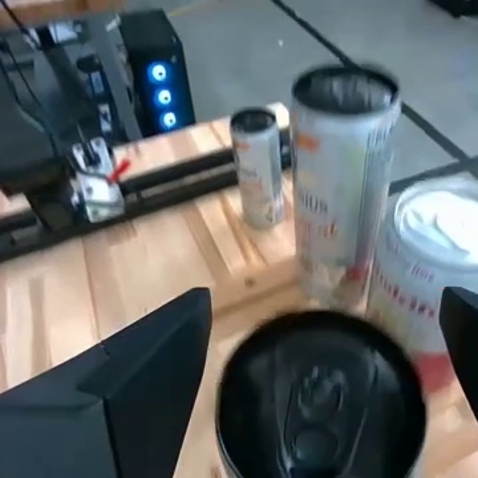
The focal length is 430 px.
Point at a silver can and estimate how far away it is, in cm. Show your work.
Location: (254, 132)
Edge pixels: (238, 171), (281, 165)
Span in pixels = √((281 − 238)² + (171 − 165)²) = 43 px
Physical span ≈ 5.2 cm
Distance = focal length × physical span ÷ span in pixels = 430 × 5.2 ÷ 43 = 52.0 cm
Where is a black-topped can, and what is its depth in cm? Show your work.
Location: (321, 410)
Edge pixels: (218, 394), (421, 394)
Span in pixels = 421 − 218 = 203 px
Physical span ≈ 5.2 cm
Distance = focal length × physical span ÷ span in pixels = 430 × 5.2 ÷ 203 = 11.0 cm
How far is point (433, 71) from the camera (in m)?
2.597
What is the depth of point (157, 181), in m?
0.651
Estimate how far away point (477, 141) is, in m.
2.112
